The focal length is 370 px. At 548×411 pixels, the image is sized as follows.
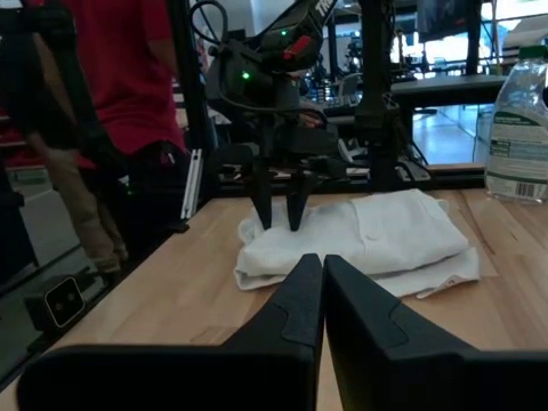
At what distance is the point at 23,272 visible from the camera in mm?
2456

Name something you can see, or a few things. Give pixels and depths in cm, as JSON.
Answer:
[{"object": "person", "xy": [110, 103], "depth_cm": 92.1}]

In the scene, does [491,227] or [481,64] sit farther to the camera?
[481,64]

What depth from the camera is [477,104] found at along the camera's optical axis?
1.193 m

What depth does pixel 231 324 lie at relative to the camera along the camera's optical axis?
0.389 meters

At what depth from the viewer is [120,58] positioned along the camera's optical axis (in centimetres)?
88.8

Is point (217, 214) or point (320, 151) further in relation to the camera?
point (217, 214)

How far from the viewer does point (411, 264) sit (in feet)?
1.349

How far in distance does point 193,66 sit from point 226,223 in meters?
0.308

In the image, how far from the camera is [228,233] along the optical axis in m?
0.622

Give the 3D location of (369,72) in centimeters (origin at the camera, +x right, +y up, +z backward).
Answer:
(16.9, 23.6, -65.2)

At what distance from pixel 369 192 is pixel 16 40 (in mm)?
747

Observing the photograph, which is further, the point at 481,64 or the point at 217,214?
the point at 481,64

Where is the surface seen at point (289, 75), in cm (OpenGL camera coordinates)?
(2.1, 17.3, -49.5)

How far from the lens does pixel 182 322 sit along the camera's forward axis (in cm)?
40.5

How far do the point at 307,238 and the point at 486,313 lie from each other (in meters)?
0.209

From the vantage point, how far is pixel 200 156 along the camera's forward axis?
2.481ft

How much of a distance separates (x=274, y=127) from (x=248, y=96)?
0.050 meters
